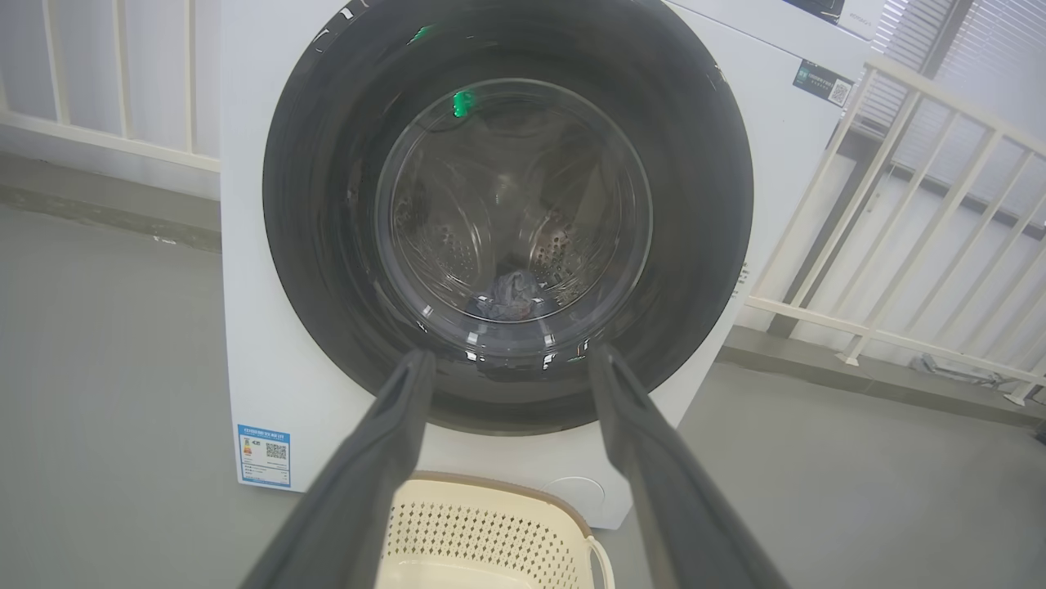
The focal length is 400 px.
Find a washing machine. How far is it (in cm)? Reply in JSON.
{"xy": [517, 166], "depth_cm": 40.2}
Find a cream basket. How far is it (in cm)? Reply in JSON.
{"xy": [485, 534], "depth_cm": 51.6}
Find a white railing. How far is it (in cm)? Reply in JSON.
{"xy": [902, 275], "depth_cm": 130.8}
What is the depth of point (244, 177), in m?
0.363
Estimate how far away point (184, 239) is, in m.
1.019
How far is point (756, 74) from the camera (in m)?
0.367
